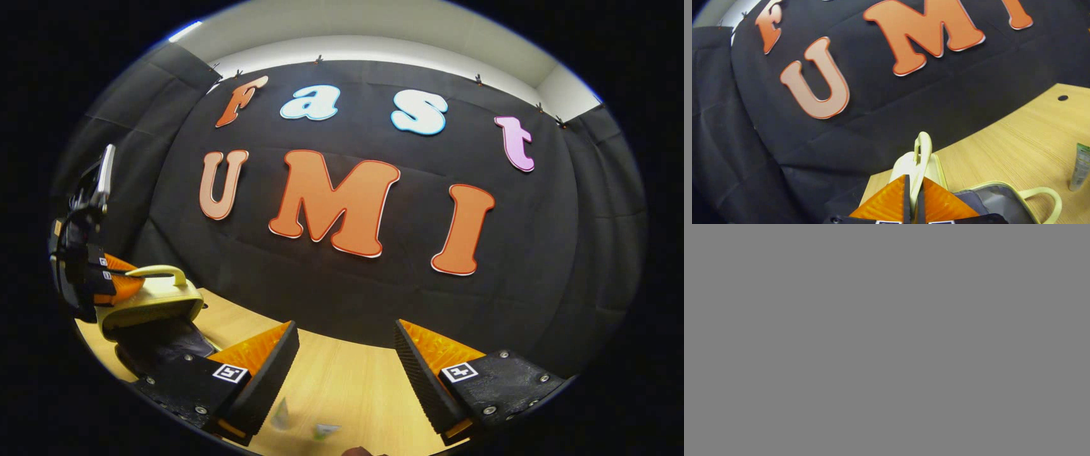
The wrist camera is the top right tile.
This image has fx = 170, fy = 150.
Q1. What depth would a depth sensor at the camera report for the pale wooden counter near (1044, 133)? A rough figure will do. Answer in a sentence.
A1. The pale wooden counter near (1044, 133) sits 360 mm from the camera.

Q2. please estimate depth for the spot at (828, 54)
A rough figure will do. Answer in a sentence.
A2. Relative to the camera, the spot at (828, 54) sits at a depth of 583 mm.

Q3. i need the depth for the spot at (937, 194)
A rough figure will do. Answer in a sentence.
A3. Seen from the camera, the spot at (937, 194) lies at a depth of 106 mm.

Q4. how far away is the spot at (1025, 181) from the camera in this shot
A rough figure will do. Answer in a sentence.
A4. Relative to the camera, the spot at (1025, 181) sits at a depth of 282 mm.

Q5. Find the distance between the spot at (1001, 133) and the camera. A rough figure will do. Answer in a sentence.
A5. Seen from the camera, the spot at (1001, 133) lies at a depth of 542 mm.

Q6. Give me the range from the camera to the spot at (784, 114). A rough figure will do. Answer in a sentence.
A6. The spot at (784, 114) lies at roughly 696 mm from the camera.

Q7. I want to know how far the spot at (908, 146) is from the camera. A rough figure will do. Answer in a sentence.
A7. Relative to the camera, the spot at (908, 146) sits at a depth of 726 mm.

Q8. Compute the norm of the vector from the spot at (937, 194) to the pale wooden counter near (1044, 133). A rough figure will do. Answer in a sentence.
A8. A string stretched from the spot at (937, 194) to the pale wooden counter near (1044, 133) would measure 545 mm.

